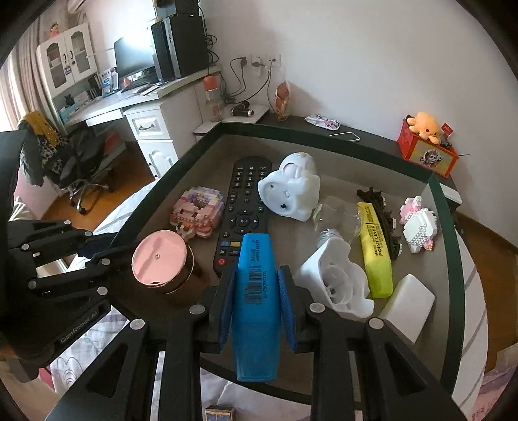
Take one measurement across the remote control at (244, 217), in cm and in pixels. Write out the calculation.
Physical size ≈ 4.1 cm
Edge pixels: (224, 213), (266, 222)
Size in the image = √((266 − 224)² + (222 − 213)²) = 43 px
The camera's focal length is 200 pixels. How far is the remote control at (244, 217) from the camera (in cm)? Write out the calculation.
Depth = focal length × physical size ÷ size in the image = 200 × 4.1 ÷ 43 = 19.1 cm
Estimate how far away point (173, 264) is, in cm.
11.7
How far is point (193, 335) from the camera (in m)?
0.06
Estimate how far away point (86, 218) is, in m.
1.23
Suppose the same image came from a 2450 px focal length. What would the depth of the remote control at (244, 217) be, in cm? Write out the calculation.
Depth = focal length × physical size ÷ size in the image = 2450 × 4.1 ÷ 43 = 233.6 cm
